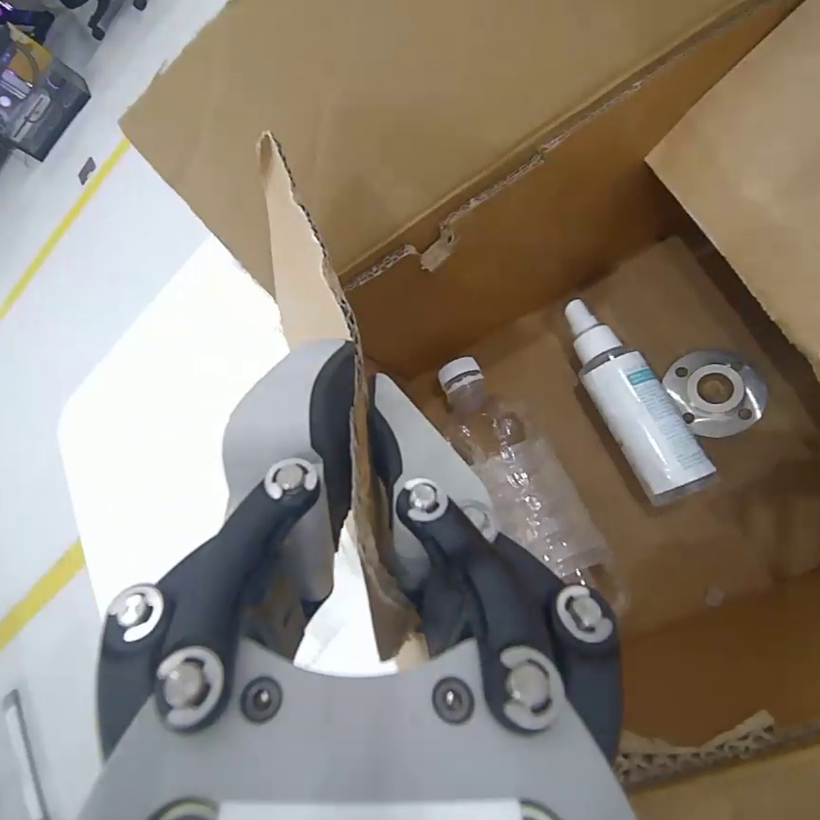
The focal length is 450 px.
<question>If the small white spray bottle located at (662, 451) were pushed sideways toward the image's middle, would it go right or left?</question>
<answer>left</answer>
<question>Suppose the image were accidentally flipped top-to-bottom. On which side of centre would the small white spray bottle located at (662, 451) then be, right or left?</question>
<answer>right</answer>
